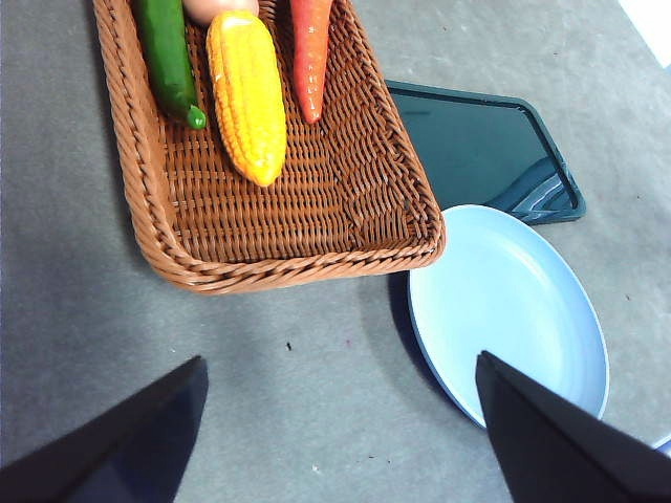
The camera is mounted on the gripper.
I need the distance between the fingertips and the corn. about 23.3 centimeters
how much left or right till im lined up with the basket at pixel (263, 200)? left: 5.7 centimeters
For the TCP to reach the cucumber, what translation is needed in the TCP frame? left: 11.5 centimeters / up: 8.3 centimeters / forward: 23.4 centimeters
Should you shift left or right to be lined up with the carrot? left
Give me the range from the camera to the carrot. about 37.3 centimeters
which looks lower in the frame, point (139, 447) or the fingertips point (139, 447)
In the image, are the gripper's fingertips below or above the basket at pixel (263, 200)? below
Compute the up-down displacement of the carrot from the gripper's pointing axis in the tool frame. up: 8.3 centimeters
